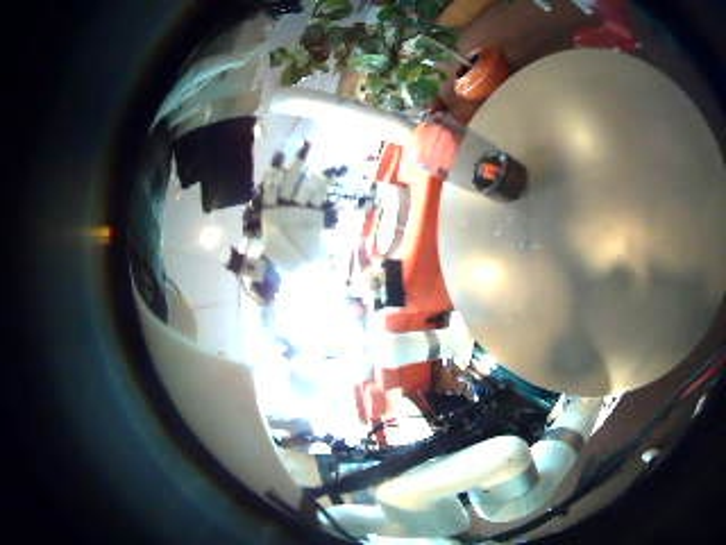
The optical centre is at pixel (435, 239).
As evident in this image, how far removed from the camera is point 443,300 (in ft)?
4.696

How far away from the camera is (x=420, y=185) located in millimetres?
1193

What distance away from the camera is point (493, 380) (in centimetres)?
40.9

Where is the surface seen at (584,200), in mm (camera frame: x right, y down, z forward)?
(283, -75, 254)

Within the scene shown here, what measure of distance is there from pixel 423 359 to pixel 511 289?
0.339m

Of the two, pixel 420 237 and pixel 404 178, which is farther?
pixel 404 178

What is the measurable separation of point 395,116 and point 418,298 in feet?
10.076

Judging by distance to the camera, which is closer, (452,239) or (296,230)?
(296,230)

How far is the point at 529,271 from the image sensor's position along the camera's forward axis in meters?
0.338

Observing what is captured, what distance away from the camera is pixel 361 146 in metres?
4.778

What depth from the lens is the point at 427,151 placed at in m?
0.288

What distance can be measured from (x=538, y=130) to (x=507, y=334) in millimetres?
515

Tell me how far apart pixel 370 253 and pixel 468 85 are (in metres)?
3.043

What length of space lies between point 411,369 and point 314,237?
1.965 m

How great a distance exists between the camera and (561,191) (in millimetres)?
297

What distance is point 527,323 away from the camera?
0.315 meters

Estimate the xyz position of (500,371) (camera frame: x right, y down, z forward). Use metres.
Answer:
(0.187, 0.383, 0.400)

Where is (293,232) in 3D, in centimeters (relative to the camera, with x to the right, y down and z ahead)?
(-19.5, -1.0, 19.0)

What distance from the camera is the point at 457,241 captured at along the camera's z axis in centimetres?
57.3

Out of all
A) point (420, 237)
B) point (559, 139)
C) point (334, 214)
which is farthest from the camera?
point (420, 237)

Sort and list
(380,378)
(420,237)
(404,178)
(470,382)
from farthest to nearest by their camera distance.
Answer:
1. (404,178)
2. (380,378)
3. (420,237)
4. (470,382)

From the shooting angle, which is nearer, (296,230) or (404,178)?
(296,230)

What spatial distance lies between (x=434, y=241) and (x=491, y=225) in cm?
73.3
